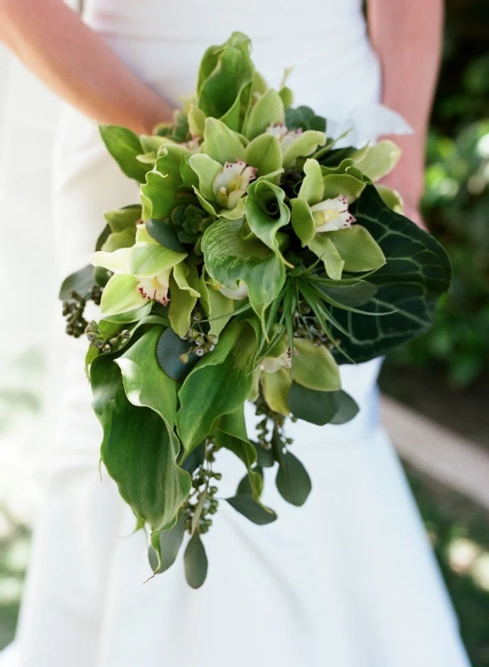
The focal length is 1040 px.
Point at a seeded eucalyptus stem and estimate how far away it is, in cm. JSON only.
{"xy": [202, 493], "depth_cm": 81.3}
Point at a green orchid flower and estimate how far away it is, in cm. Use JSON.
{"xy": [334, 219], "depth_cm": 80.7}
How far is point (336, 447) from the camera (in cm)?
116.0
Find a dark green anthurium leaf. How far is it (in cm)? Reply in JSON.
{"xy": [394, 282], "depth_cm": 91.7}
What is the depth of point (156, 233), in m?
0.788
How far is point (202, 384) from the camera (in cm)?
77.7
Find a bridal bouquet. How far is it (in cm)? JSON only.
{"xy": [240, 296], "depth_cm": 79.4}
